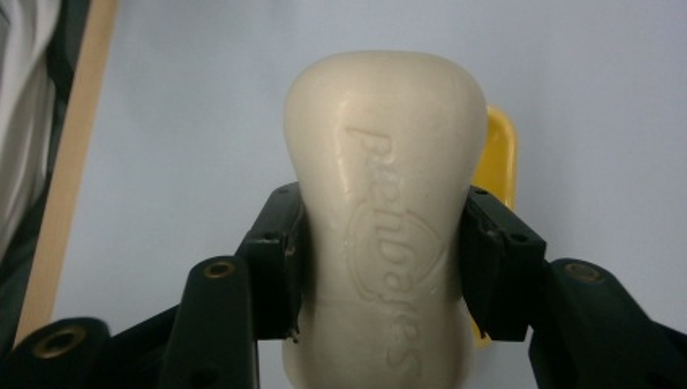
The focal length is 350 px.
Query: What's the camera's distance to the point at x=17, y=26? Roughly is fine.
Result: approximately 26 centimetres
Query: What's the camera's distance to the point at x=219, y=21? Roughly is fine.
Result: approximately 23 centimetres
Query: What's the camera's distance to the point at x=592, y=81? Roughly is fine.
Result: approximately 23 centimetres
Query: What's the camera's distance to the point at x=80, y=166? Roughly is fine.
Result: approximately 22 centimetres
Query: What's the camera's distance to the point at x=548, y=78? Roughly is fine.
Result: approximately 23 centimetres
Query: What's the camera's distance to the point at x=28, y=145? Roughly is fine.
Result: approximately 25 centimetres
